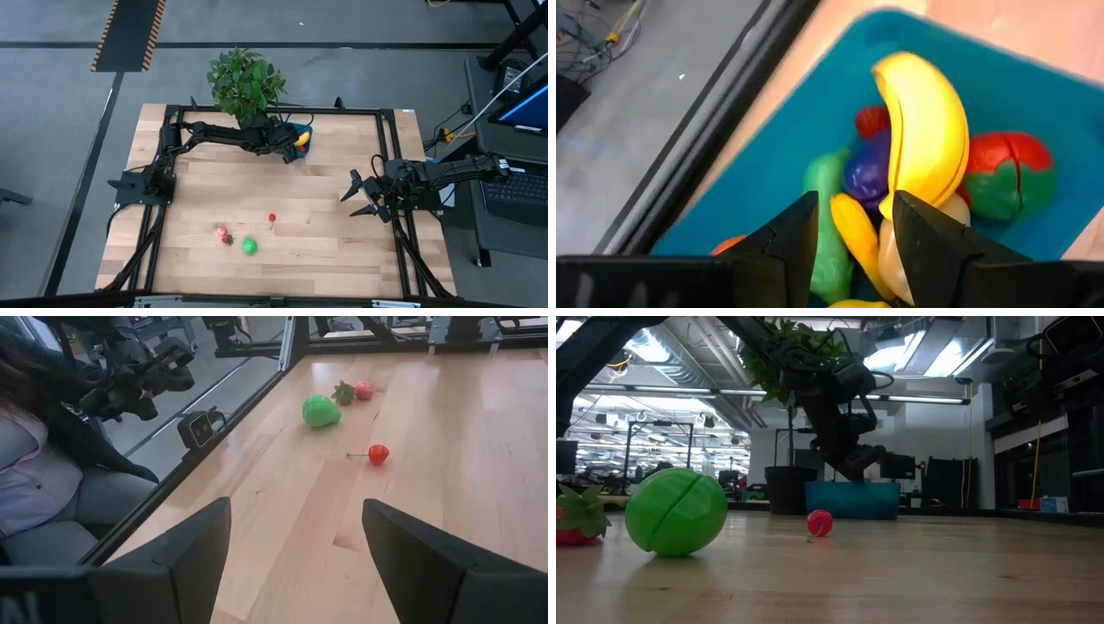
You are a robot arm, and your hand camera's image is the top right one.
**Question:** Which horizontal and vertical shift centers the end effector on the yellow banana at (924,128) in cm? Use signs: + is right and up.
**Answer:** (+3.0, +2.6)

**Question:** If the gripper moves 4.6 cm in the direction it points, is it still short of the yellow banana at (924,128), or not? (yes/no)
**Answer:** no

